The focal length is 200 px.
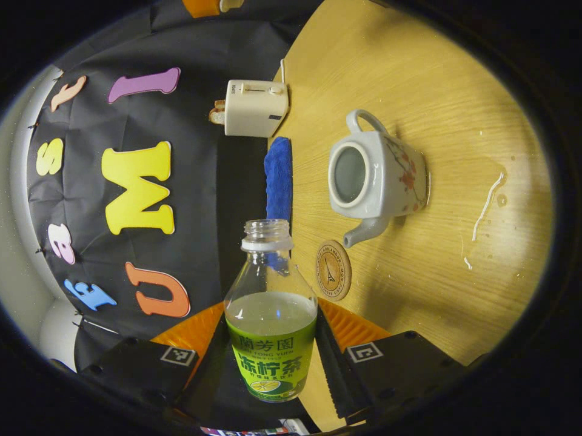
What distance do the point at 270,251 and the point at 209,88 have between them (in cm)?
68.2

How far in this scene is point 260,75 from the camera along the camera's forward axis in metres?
0.47

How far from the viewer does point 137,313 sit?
54.2 centimetres

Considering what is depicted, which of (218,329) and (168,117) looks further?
(168,117)

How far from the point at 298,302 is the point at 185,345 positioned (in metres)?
0.07

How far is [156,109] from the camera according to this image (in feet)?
1.38

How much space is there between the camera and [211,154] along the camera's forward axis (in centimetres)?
51.9

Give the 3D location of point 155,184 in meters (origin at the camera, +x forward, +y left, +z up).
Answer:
(0.482, 0.418, 0.123)

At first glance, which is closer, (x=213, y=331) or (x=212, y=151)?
(x=213, y=331)

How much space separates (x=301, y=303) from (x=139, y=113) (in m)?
0.75

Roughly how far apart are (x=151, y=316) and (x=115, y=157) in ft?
2.45

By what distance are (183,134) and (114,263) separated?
620 millimetres

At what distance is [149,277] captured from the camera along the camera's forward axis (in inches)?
21.35

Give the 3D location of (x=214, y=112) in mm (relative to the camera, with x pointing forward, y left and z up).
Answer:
(436, 205, 344)

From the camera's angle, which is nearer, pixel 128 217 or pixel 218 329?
pixel 218 329

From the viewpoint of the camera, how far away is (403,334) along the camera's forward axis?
6.9 cm

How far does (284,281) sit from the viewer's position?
10.5 cm

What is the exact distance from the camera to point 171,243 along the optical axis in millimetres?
538

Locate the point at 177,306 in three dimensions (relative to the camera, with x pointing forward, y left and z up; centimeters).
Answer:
(58.7, 43.9, -40.4)

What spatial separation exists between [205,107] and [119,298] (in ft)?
3.10

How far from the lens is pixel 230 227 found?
22.96 inches
